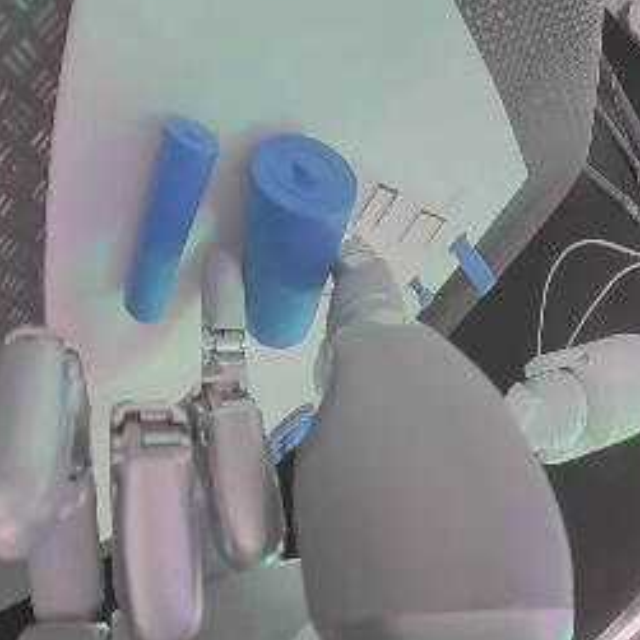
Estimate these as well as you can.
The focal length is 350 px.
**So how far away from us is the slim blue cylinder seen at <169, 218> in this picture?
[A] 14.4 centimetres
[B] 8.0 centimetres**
B

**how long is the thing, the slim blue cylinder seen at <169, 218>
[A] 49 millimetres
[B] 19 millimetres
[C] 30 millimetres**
A

